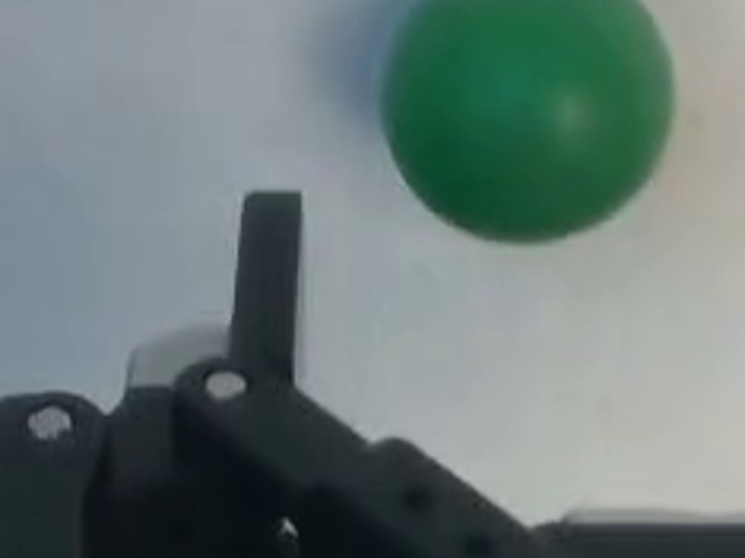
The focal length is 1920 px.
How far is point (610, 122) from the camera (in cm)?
28.6
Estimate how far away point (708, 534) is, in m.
0.158
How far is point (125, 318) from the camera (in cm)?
35.5
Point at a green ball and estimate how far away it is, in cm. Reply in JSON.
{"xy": [531, 71], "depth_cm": 28.1}
